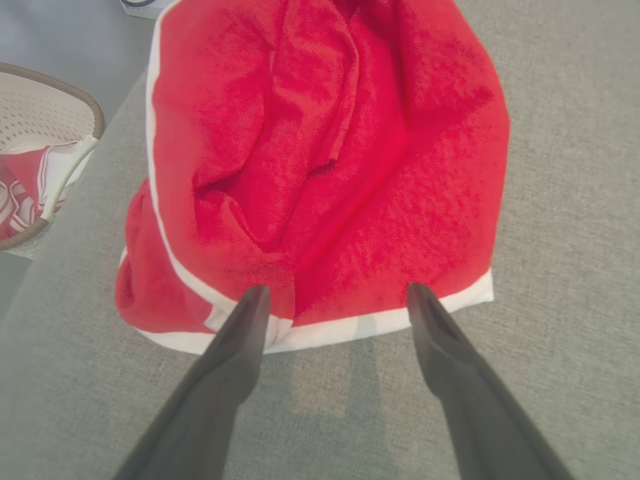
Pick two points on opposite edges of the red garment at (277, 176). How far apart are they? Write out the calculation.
True span ≈ 14.3 cm
Endpoints: (149, 176), (504, 176)
Span in the image = 504 − 149 = 355 px
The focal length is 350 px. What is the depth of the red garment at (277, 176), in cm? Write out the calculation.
Depth = focal length × true span / span in the image = 350 × 14.3 / 355 = 14.1 cm
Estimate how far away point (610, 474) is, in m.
0.149
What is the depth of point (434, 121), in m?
0.151
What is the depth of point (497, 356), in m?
0.159
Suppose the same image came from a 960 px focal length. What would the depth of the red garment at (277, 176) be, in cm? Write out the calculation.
Depth = focal length × true span / span in the image = 960 × 14.3 / 355 = 38.7 cm
